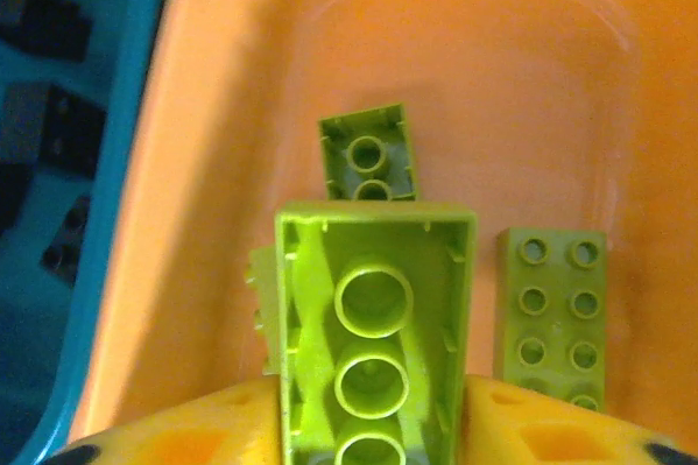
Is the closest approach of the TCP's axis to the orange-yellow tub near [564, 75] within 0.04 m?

No

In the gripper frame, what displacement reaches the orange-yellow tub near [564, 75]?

Right 0.074 m, up 0.048 m and forward 0.112 m

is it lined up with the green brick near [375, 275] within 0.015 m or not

No

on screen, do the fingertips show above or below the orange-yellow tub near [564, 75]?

Below

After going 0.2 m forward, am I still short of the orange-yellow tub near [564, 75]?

No

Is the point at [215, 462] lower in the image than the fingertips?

Yes

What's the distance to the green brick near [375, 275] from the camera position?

0.085 m

